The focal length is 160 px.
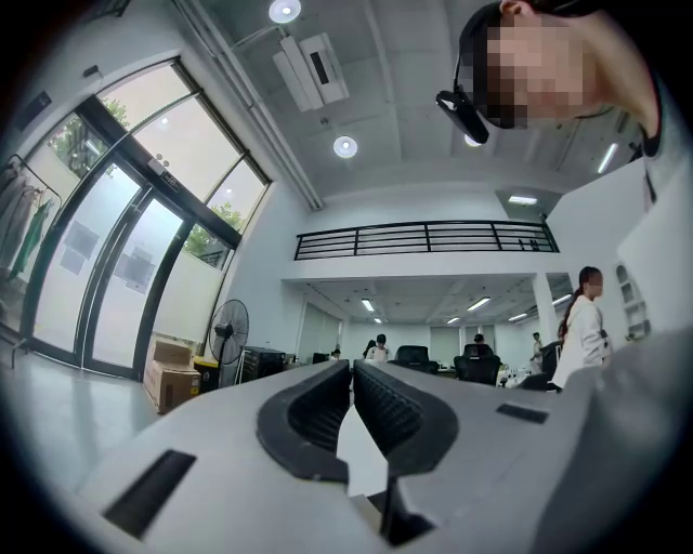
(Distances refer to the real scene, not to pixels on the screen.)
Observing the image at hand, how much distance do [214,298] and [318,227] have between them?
2929 mm

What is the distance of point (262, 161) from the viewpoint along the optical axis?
304.1 cm

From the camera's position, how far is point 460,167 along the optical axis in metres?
3.643

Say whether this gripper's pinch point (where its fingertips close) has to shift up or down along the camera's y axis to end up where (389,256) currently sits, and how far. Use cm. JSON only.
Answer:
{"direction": "up", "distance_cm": 43.6}

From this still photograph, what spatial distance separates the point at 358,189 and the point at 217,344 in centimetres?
467.7

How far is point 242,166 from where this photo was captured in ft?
9.104

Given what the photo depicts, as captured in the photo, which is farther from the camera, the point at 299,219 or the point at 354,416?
the point at 299,219

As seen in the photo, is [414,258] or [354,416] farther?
[414,258]

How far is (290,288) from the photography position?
12.912 feet

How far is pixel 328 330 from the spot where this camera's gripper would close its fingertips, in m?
6.383

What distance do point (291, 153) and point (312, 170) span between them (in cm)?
166.1

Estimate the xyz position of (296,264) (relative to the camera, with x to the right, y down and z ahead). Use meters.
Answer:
(-1.203, -0.290, 3.696)

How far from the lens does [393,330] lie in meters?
6.790

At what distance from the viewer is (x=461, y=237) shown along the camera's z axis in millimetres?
2974

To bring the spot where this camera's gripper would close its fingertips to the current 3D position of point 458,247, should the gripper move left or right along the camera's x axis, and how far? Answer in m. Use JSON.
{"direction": "right", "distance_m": 2.257}

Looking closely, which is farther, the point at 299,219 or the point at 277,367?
the point at 299,219

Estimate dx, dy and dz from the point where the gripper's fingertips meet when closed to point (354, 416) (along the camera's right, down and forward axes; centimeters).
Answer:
(3.0, 72.7, 64.0)

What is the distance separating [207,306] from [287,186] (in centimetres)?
334.4

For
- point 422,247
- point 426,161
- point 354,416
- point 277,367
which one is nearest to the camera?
point 354,416

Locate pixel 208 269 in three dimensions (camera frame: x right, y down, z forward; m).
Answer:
(-2.366, -0.119, 2.280)

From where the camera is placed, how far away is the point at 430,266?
272.4 cm

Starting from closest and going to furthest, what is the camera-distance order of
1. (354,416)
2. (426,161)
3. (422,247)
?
(354,416) → (422,247) → (426,161)

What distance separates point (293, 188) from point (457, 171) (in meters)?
4.583

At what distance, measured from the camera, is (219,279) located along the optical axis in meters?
2.471

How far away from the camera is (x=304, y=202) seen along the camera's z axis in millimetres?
4466

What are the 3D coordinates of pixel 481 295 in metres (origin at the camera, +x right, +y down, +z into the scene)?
(3.726, 0.532, 3.799)

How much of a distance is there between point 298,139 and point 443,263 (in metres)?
4.962
